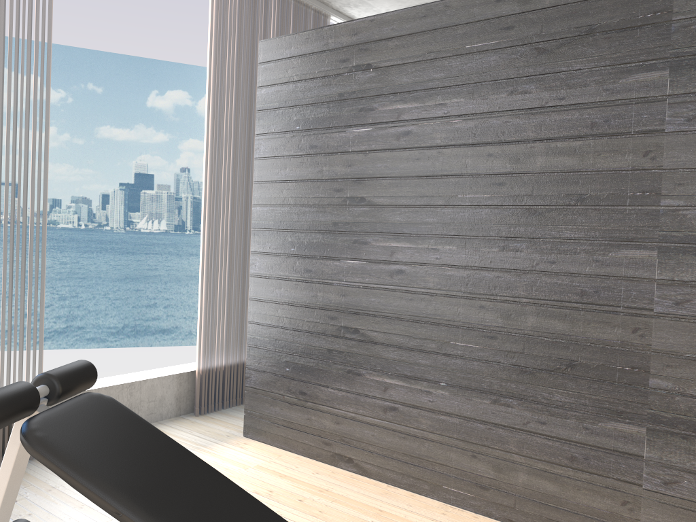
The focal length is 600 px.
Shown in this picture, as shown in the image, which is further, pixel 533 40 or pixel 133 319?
pixel 133 319

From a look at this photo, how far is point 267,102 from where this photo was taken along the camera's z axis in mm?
3187

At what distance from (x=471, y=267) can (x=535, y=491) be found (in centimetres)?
91

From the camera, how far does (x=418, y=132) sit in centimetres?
264

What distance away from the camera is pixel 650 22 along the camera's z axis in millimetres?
2091

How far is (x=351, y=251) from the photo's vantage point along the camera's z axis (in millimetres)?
2861

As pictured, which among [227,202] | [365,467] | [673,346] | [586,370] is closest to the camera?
[673,346]

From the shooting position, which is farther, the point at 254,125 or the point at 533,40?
the point at 254,125

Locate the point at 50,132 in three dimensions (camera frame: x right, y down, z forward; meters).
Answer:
(-14.23, -6.16, 28.85)

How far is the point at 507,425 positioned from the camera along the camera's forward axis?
2.40m

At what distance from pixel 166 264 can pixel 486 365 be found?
3053 cm

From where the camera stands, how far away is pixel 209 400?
12.1 feet

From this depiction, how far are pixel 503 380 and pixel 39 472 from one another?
2074mm

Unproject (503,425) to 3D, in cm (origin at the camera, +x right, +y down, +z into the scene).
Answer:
(62, 66, 241)

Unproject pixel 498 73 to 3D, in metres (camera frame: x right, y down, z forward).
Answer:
(0.60, -0.75, 2.42)

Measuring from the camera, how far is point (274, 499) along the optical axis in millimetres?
2532

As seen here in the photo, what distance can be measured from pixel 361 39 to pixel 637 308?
5.56 feet

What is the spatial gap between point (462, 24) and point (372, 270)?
1.13 meters

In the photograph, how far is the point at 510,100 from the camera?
2.39 meters

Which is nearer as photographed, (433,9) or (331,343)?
(433,9)

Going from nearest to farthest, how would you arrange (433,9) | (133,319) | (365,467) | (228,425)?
(433,9) → (365,467) → (228,425) → (133,319)

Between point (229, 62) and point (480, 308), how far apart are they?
7.33 ft

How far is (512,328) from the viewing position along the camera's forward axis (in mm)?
2386
